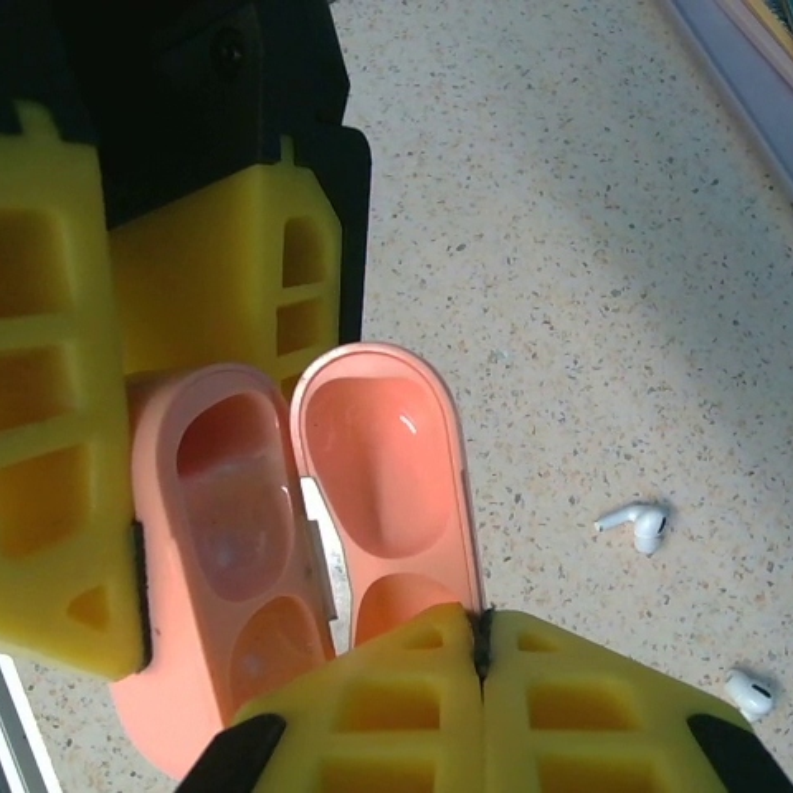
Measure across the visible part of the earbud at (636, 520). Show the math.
Real size ~ 2.5 cm
Edges: (614, 510), (663, 534)
Size in pixels = sqrt((663 - 614)**2 + (534 - 510)**2) = 55 px
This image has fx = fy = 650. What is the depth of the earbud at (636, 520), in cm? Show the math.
Depth = focal length * real size / size in pixels = 650 * 2.5 / 55 = 29.5 cm
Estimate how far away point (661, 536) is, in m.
0.310
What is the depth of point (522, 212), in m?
0.350
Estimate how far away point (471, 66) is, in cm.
37.0
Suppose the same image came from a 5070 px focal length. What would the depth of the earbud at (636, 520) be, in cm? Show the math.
Depth = focal length * real size / size in pixels = 5070 * 2.5 / 55 = 230.5 cm
